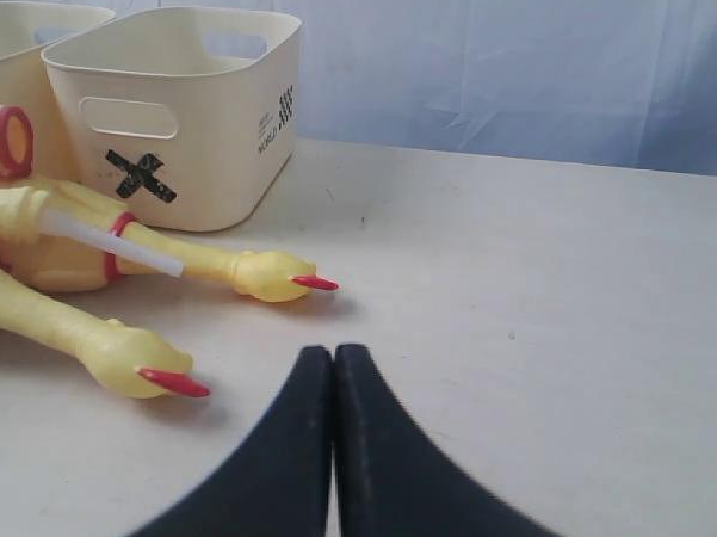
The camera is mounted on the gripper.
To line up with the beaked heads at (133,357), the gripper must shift left.
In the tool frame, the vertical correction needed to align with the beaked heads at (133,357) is 104 millimetres down.
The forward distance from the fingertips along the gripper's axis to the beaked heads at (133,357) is 175 millimetres.
